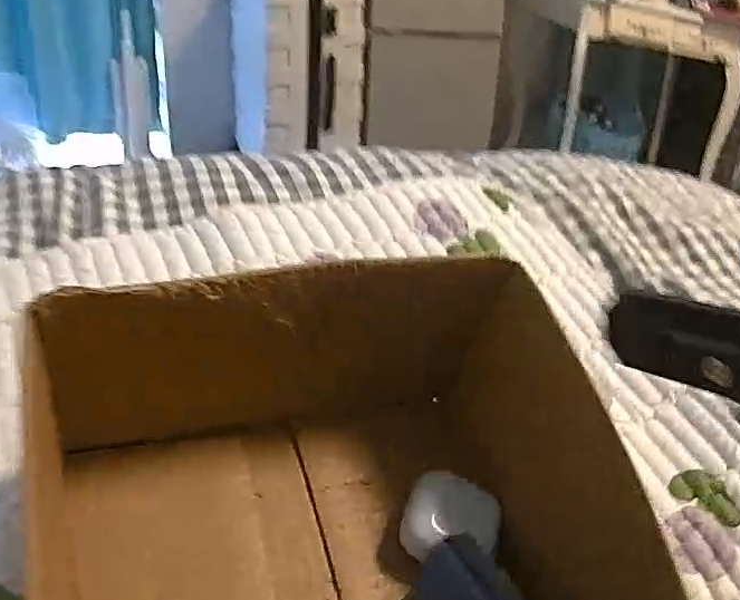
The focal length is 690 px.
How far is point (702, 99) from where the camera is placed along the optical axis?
2.237 m

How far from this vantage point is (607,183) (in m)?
0.587

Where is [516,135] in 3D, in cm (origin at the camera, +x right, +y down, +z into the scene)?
(51.7, -54.5, 225.8)

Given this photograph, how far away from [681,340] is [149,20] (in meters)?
2.089

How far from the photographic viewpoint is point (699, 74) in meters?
2.212

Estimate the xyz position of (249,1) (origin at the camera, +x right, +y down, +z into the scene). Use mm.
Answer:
(-271, -785, 1674)

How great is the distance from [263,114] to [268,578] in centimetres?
159.1

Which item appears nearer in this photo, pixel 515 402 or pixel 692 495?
pixel 515 402

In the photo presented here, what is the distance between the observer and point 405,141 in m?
1.922

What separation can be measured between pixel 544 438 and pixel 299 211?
25.7cm

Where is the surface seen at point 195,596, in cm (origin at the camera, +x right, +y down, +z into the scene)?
(-7.0, 12.9, 27.2)

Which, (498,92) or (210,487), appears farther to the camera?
(498,92)

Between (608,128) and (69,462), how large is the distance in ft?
6.896

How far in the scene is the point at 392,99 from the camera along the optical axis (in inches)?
72.42

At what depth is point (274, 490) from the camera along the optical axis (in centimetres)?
31.8

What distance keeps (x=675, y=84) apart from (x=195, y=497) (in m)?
2.594

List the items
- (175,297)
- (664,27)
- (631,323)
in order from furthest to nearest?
(664,27) → (175,297) → (631,323)

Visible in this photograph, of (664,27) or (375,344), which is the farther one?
(664,27)

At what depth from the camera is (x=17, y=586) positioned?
0.825ft

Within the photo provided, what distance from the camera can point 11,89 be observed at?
5.648 feet

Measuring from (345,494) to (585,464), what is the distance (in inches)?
4.68

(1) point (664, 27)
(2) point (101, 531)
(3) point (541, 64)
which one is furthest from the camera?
(3) point (541, 64)

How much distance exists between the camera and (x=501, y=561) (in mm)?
325
